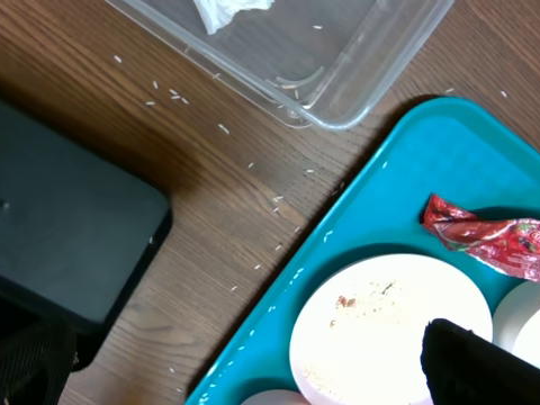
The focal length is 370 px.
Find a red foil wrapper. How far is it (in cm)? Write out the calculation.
Position in the image: (537, 251)
Endpoints: (505, 273), (518, 219)
Apparent span = sqrt((518 - 505)**2 + (273 - 219)**2) = 56 px
Real span ~ 4.8 cm
Depth = focal length * real span / apparent span = 370 * 4.8 / 56 = 31.7 cm
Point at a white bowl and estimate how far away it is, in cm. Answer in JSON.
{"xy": [357, 338], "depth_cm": 34.6}
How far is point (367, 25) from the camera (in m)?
0.281
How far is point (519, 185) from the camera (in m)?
0.317
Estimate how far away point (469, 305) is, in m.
0.328
